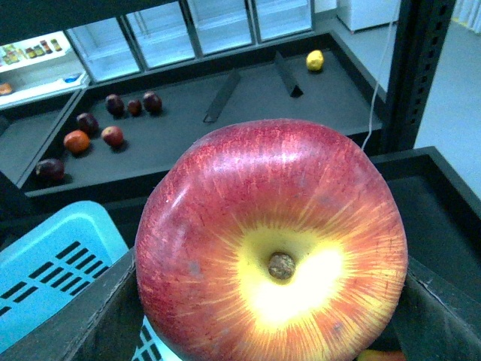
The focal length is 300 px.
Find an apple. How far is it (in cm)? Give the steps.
Pixel: (274, 241)
Edge pixels: (136, 240), (406, 240)
Span in pixels = 406 - 136 = 270 px
True span ≈ 6.6 cm
Depth = focal length * true span / span in pixels = 300 * 6.6 / 270 = 7.3 cm
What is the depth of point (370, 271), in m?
0.069
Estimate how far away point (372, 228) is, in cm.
6.9
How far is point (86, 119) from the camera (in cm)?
120.4
